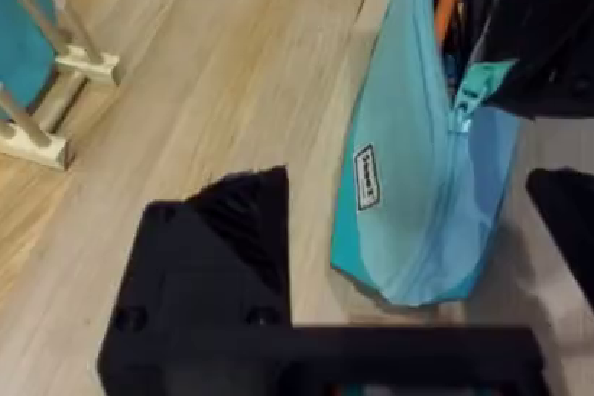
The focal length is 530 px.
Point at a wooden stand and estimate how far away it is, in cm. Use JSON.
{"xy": [23, 138], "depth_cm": 32.0}
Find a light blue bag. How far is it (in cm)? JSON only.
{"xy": [428, 155], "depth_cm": 22.7}
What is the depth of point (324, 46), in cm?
37.1
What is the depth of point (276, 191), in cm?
15.4
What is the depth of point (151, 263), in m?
0.12
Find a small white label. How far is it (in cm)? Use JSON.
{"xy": [363, 162], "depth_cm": 27.6}
